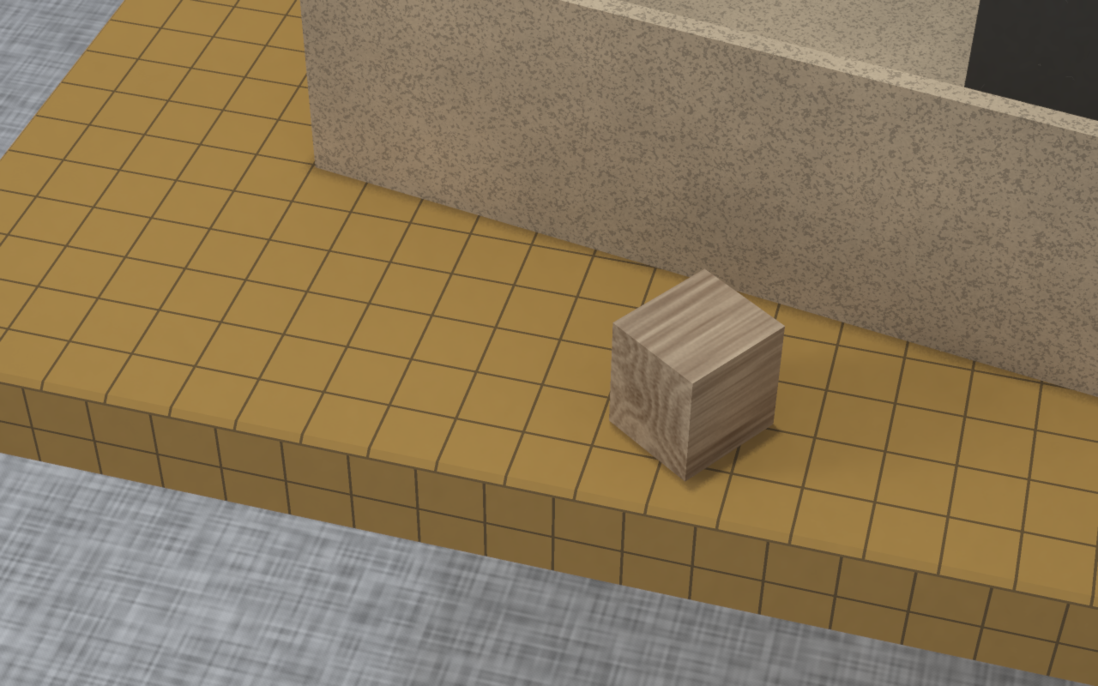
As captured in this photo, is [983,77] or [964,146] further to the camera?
[983,77]

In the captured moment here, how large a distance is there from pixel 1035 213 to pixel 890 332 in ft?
0.185

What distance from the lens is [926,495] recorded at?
464 millimetres

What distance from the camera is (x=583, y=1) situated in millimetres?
480

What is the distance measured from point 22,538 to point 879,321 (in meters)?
1.199

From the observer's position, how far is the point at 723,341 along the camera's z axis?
1.492 feet

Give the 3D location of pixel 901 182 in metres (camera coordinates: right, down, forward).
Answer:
(0.084, -0.038, 0.472)

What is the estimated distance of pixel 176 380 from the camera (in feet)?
1.609

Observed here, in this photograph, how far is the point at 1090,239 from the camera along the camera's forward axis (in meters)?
0.460

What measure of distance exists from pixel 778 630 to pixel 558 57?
1079 mm

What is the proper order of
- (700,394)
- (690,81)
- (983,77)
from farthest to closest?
(983,77)
(690,81)
(700,394)

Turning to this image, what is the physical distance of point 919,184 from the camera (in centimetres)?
47.0

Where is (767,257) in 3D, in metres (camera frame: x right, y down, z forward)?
(0.056, -0.022, 0.505)

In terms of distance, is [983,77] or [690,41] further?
[983,77]

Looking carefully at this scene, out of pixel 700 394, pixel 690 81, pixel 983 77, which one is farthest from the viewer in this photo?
pixel 983 77

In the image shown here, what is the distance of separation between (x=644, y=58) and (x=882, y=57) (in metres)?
0.133

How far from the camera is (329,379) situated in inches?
19.33

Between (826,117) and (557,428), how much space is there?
0.322ft

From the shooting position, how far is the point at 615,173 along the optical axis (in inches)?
20.01

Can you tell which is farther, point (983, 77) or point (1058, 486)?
point (983, 77)

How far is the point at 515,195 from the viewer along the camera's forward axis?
1.732ft

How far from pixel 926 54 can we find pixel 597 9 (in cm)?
15.1

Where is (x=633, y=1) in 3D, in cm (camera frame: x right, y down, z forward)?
(2.6, -10.5, 61.0)
